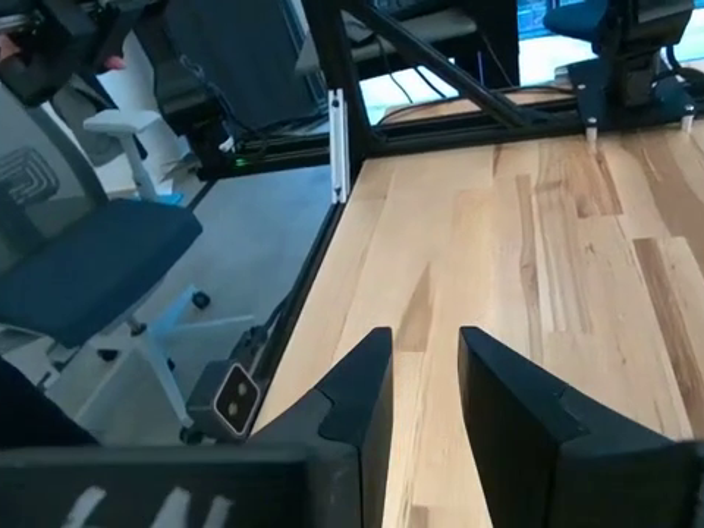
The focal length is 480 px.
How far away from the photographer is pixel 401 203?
1.951 feet

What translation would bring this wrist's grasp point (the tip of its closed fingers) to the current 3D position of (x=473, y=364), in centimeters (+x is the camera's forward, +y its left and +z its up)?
(-1.8, -0.5, 0.0)

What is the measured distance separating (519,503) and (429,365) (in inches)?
12.87

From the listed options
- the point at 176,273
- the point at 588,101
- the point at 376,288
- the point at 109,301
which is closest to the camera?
the point at 376,288

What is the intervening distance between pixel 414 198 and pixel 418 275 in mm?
146

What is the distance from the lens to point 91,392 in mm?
1801

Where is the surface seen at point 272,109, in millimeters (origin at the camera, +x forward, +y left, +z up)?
(3318, 543, 1061)

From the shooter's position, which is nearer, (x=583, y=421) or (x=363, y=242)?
(x=583, y=421)

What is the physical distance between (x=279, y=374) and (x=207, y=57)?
309.9 centimetres

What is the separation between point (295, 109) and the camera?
3.363 m

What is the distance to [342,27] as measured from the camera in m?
0.608

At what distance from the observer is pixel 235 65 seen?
3.124 meters

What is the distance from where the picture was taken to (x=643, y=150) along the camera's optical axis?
0.536m

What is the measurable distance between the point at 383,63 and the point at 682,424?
84.1 centimetres

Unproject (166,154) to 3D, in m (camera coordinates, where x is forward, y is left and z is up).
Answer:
(3.439, 1.295, 0.766)

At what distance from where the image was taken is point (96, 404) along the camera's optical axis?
1.744 metres

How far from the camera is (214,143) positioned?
0.778m

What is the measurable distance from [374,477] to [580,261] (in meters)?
0.418

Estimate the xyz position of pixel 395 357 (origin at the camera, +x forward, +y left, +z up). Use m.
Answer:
(0.408, -0.038, -0.080)

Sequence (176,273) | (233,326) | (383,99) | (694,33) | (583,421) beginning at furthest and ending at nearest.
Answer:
(694,33) → (176,273) → (233,326) → (383,99) → (583,421)

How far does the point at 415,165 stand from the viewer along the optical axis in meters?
0.658

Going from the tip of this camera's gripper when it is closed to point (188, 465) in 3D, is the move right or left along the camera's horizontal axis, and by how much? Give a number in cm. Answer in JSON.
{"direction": "left", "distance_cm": 3.1}

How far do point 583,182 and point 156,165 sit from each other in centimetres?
330.0

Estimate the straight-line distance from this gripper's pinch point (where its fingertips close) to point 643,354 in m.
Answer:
0.310

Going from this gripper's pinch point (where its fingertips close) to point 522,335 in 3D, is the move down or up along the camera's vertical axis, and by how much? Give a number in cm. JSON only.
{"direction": "down", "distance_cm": 4.0}

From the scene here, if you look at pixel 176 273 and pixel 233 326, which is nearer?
pixel 233 326
